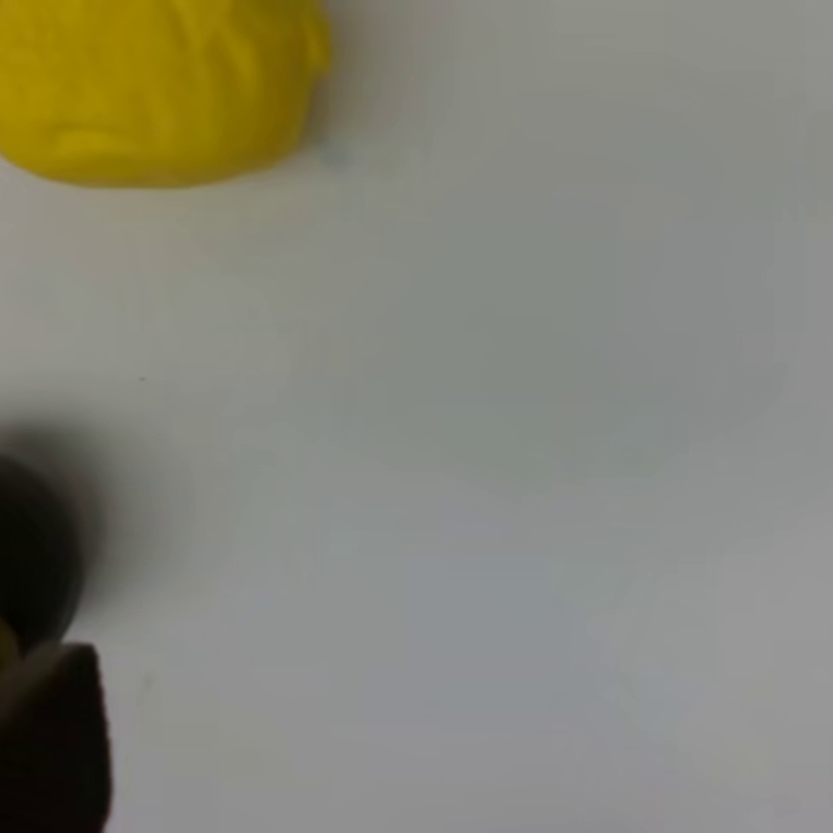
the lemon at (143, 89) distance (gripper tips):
18.0 cm
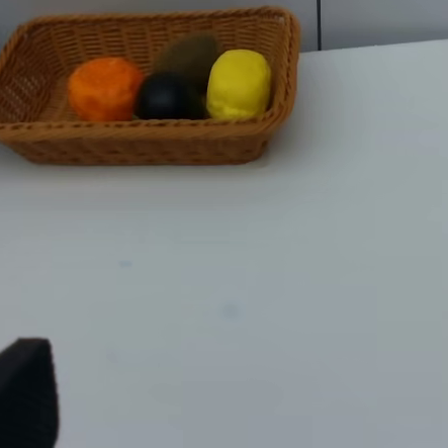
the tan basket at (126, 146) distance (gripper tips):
43.9 cm
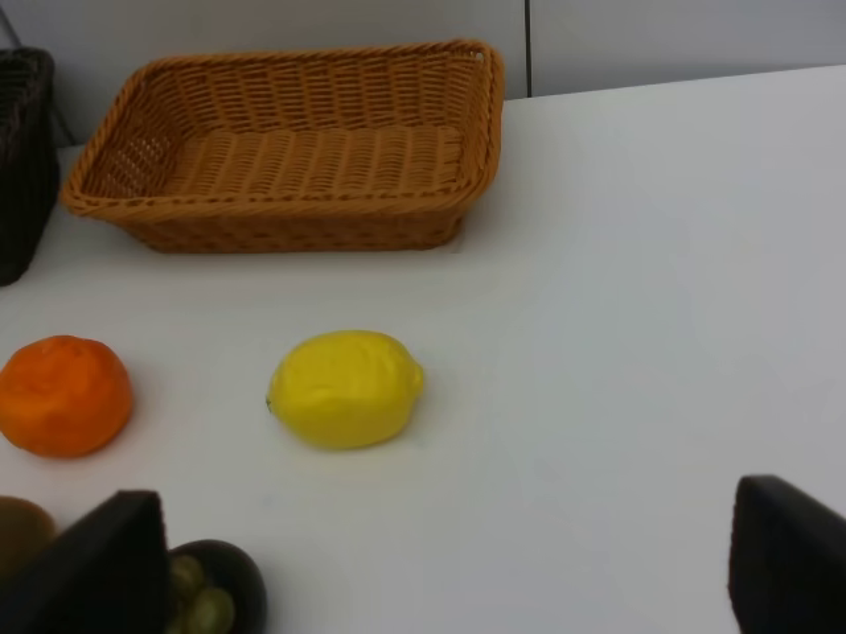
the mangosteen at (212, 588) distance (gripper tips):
26.6 cm
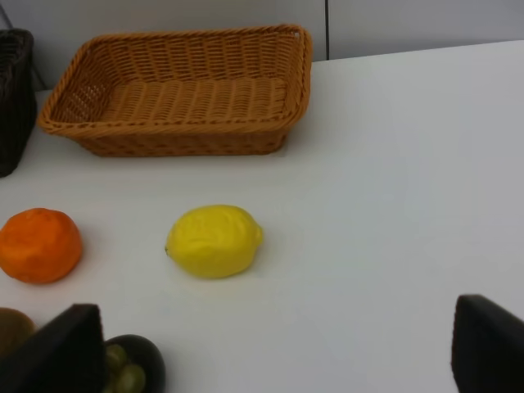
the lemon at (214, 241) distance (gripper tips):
30.4 cm
